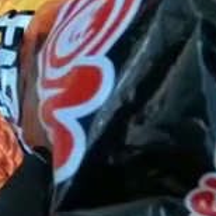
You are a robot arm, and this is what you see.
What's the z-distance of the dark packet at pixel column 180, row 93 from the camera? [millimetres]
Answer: 71 mm from the camera.
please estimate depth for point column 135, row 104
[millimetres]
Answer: The camera is 72 mm from point column 135, row 104.
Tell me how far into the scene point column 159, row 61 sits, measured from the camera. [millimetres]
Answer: About 72 mm from the camera.
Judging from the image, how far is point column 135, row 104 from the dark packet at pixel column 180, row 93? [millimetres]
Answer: Roughly 7 mm.
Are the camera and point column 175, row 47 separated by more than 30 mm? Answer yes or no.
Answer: Yes.
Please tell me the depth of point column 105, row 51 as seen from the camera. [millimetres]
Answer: It's 77 mm away.
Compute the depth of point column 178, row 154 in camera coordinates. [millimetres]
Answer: It's roughly 71 mm from the lens.
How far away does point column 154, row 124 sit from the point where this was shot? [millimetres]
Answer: Somewhere near 71 mm.
